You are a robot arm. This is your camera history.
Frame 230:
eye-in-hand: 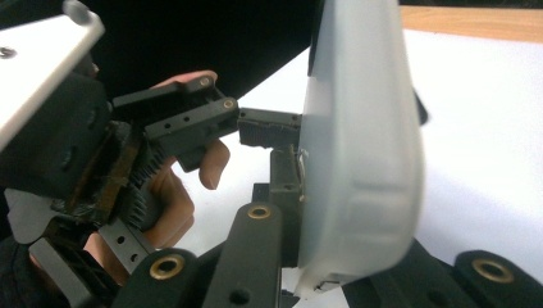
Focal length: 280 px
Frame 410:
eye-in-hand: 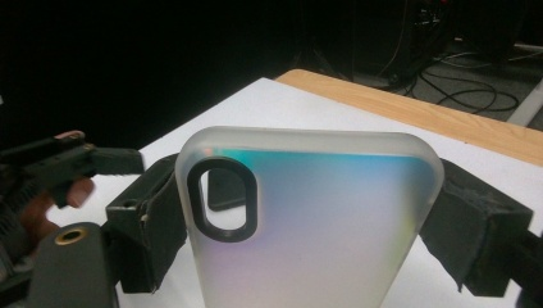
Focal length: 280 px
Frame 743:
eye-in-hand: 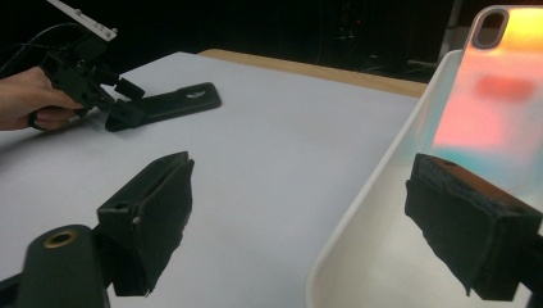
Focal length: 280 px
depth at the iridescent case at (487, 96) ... 23 centimeters
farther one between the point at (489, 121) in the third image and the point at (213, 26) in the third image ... the point at (213, 26) in the third image
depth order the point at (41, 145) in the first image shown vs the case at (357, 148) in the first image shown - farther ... the point at (41, 145) in the first image shown
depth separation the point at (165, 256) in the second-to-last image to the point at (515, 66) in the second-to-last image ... 146 centimeters
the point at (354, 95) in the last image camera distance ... 40 centimeters
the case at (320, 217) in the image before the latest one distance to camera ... 7 centimeters
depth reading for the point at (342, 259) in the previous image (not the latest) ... 8 centimeters
